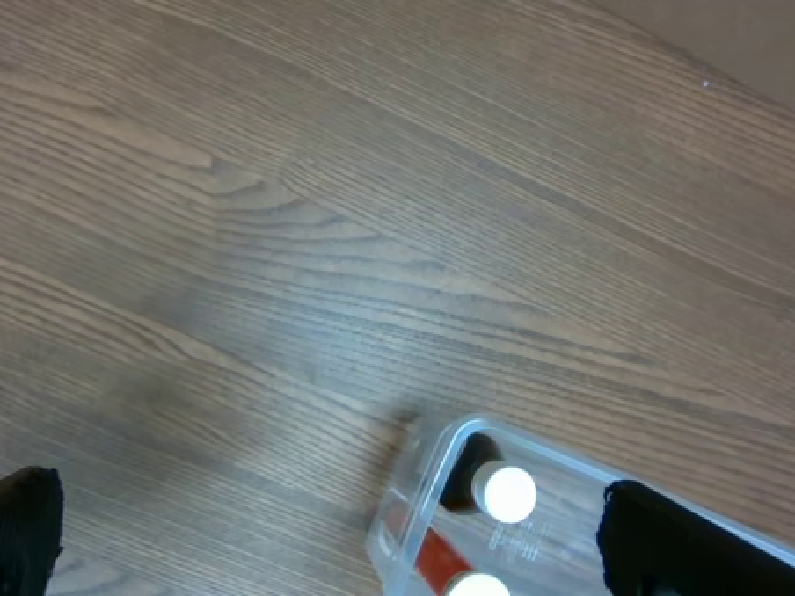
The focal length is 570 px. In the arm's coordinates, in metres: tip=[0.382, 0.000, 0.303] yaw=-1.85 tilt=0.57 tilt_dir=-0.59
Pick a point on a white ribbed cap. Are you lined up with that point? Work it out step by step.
White ribbed cap: pixel (505, 491)
Spot straight below the gripper: (243, 381)
Error right in the picture ≈ 0.135 m
Error up in the picture ≈ -0.051 m
Picture right, in the arm's axes = (cos(yaw), sin(yaw)) = (cos(-1.85), sin(-1.85)) = (-0.276, -0.961)
Picture up, in the arm's axes = (-sin(yaw), cos(yaw)) = (0.961, -0.276)
Move = error right · picture right + error up · picture up = 0.135 · (-0.276, -0.961) + (-0.051) · (0.961, -0.276) = (-0.086, -0.116) m
New position = tip + move = (0.382, 0.000) + (-0.086, -0.116) = (0.296, -0.116) m
Distance to move = √((-0.086)² + (-0.116)²) = 0.144 m
Lined up (within 0.02 m)? 0.144 ≥ 0.02, so no
